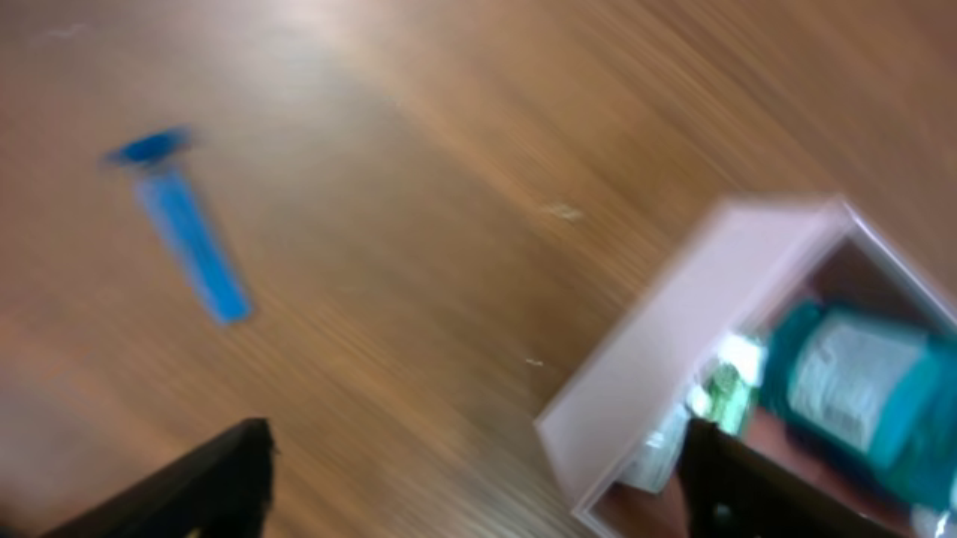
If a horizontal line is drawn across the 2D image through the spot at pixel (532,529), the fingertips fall above it.
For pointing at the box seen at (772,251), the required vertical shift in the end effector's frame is down.
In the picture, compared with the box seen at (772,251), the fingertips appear lower.
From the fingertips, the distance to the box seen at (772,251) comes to 9.0 inches.
